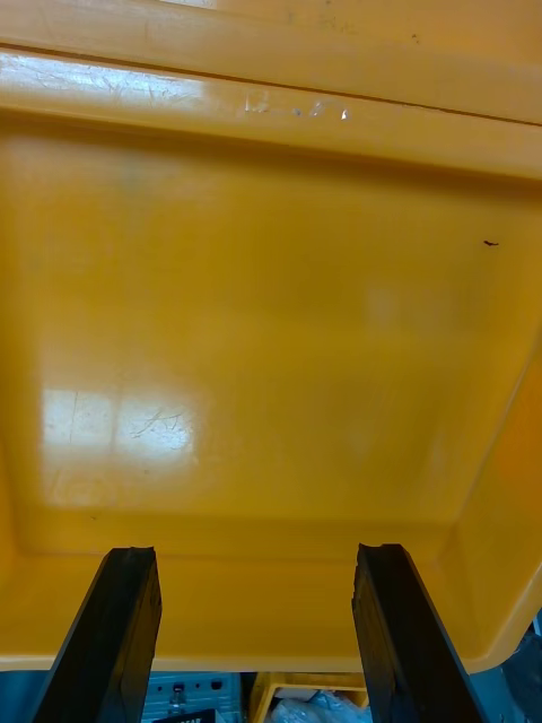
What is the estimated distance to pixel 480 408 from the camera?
10.47 inches

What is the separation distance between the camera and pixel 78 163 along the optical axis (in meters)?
0.192

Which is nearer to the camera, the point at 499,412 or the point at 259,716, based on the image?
the point at 499,412

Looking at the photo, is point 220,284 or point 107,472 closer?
point 220,284

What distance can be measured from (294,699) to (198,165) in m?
1.925

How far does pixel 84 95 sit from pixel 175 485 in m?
0.219

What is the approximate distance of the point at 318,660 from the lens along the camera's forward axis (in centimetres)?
27.5

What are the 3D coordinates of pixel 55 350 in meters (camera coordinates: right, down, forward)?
(-0.107, 0.000, 0.232)

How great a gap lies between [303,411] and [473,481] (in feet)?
0.432

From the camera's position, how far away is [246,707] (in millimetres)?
1633

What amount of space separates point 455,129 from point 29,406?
0.790ft

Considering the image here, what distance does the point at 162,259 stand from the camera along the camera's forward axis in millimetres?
214

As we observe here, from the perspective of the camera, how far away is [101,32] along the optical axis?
121mm

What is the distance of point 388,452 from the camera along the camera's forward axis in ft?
0.909

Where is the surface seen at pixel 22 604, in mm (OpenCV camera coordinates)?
(-146, 156, 269)

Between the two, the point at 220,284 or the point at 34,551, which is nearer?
the point at 220,284

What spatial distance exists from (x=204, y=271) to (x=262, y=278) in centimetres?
2.9

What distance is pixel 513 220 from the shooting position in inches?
8.49

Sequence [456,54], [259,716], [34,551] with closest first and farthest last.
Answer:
[456,54] → [34,551] → [259,716]

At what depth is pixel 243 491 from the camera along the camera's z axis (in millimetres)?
285

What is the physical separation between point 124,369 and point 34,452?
0.266 ft

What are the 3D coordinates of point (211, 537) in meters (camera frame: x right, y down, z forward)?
(-0.033, 0.127, 0.301)

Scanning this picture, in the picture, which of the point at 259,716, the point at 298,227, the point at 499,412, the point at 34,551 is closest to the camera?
the point at 298,227
